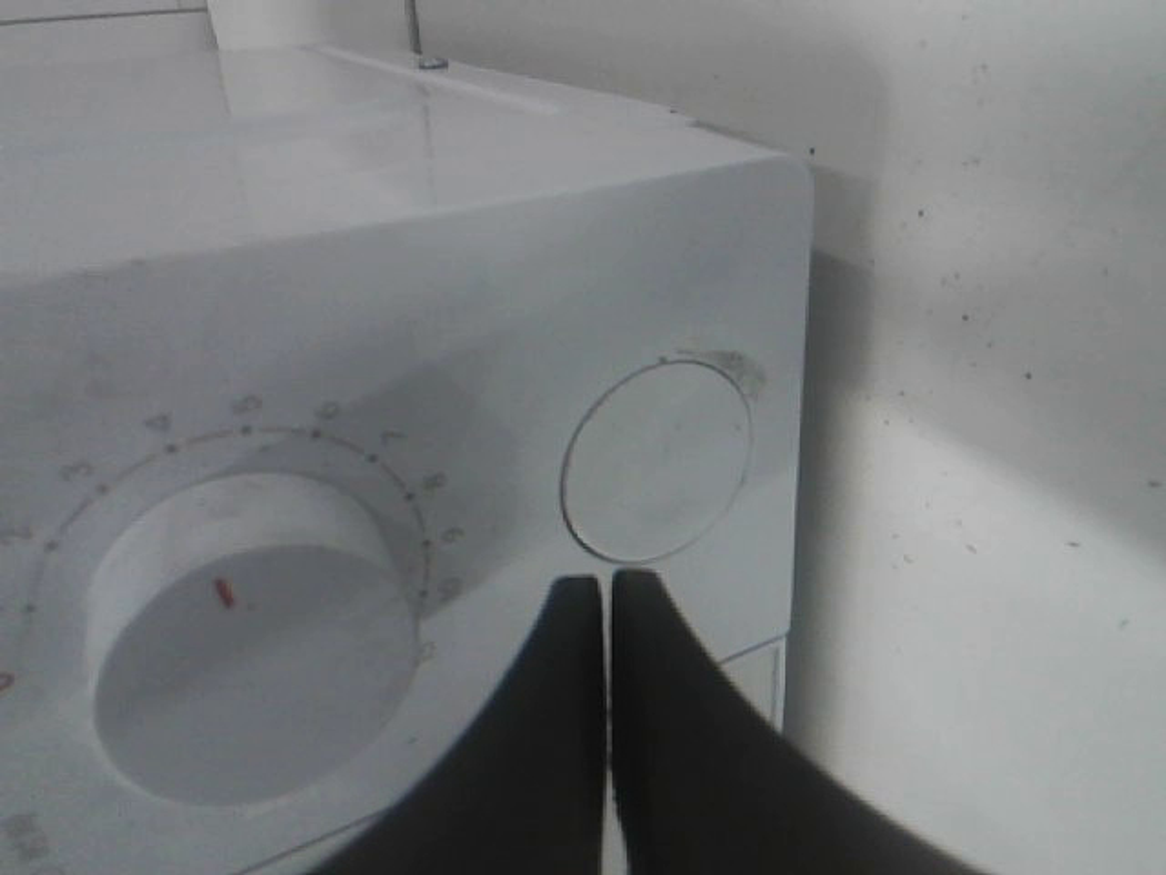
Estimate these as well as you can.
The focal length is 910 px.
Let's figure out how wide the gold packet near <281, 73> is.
No gold packet in view

Find a round button. Give the pixel, then the depth in meters.
<656, 462>, 0.143 m

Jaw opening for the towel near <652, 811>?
Not in this picture

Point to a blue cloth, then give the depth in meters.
No blue cloth visible

